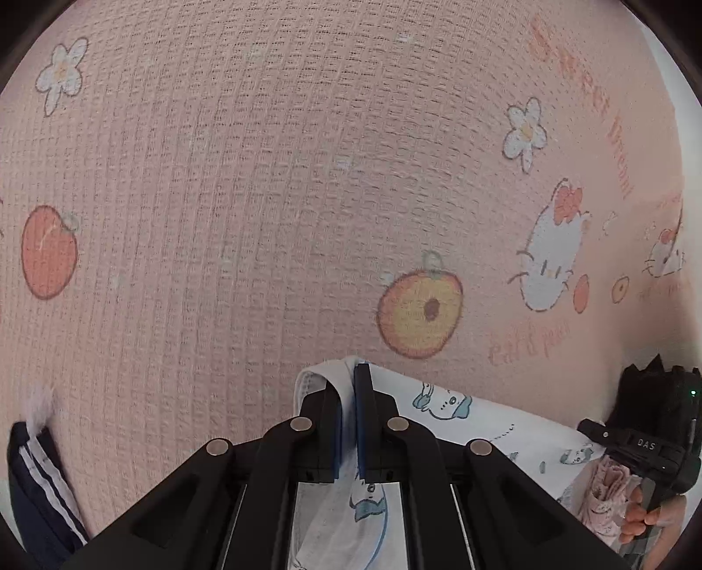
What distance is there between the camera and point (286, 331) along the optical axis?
0.471 ft

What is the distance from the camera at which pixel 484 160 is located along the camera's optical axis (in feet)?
0.428

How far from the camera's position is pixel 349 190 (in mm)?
124

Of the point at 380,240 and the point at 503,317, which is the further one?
the point at 503,317

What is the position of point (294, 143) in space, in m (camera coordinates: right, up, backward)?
(-0.024, 0.071, -0.107)

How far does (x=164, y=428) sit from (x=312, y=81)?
0.618ft

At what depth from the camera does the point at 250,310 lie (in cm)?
13.7

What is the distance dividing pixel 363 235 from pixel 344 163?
3.9 cm

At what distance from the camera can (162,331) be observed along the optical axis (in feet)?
0.410

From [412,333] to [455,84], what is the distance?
150 millimetres

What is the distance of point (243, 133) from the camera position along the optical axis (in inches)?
3.87

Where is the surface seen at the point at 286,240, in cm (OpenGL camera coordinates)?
(-3.0, 2.9, -13.0)

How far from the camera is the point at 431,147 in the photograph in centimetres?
12.0

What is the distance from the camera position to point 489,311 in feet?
0.637

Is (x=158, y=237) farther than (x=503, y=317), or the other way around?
(x=503, y=317)

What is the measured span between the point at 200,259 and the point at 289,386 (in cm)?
8.3

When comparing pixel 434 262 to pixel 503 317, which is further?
pixel 503 317

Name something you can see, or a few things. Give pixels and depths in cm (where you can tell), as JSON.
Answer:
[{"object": "pink cartoon-print blanket", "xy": [263, 197], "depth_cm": 11.8}, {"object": "white garment", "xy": [496, 425]}]
